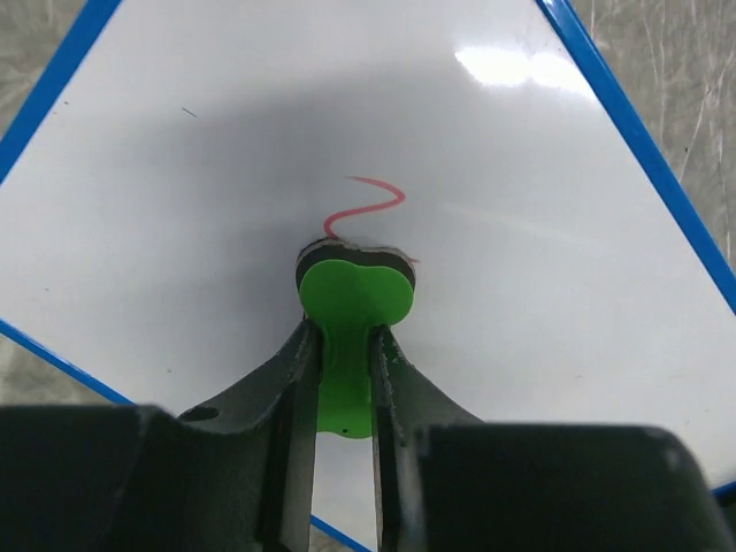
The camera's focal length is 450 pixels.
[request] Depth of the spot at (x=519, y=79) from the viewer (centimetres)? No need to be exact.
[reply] 13 cm
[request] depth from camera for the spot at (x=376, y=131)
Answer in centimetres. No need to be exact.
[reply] 13 cm
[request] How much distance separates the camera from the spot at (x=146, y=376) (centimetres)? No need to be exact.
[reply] 18 cm
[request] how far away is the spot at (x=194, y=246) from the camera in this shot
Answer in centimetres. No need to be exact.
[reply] 16 cm
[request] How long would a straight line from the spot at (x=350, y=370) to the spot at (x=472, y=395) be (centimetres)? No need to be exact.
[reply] 7 cm
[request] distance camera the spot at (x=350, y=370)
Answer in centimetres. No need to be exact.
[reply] 14 cm
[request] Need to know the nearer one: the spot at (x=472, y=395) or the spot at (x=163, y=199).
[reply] The spot at (x=163, y=199)
